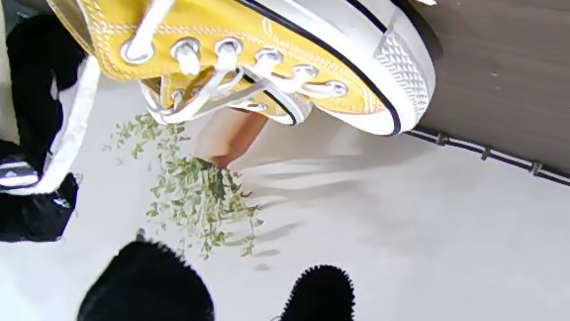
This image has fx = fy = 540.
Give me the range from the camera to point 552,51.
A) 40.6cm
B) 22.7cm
B
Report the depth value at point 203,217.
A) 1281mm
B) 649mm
B
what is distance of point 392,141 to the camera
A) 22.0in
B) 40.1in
A
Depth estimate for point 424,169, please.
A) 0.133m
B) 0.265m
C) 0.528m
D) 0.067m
C
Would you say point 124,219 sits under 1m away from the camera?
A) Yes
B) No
A
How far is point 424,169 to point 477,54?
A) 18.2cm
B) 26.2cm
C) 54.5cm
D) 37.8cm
B
